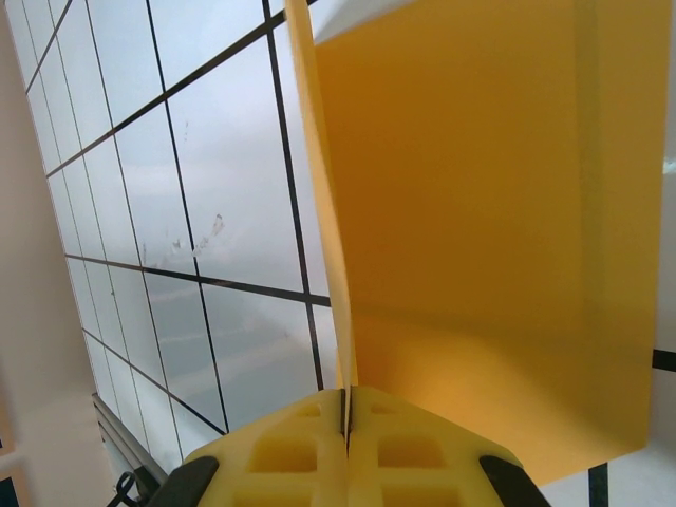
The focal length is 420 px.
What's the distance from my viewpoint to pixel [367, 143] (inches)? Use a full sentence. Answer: The range from the camera to pixel [367, 143] is 4.8 inches.
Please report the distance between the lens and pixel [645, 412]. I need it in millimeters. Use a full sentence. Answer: In this image, the depth of pixel [645, 412] is roughly 84 millimeters.
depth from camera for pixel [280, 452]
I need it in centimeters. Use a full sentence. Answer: Pixel [280, 452] lies at roughly 7.0 centimeters from the camera.
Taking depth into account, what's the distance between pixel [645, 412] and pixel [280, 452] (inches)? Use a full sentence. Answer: The straight-line distance between pixel [645, 412] and pixel [280, 452] is 2.9 inches.
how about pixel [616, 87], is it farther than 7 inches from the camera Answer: no
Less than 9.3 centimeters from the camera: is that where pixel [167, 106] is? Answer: no
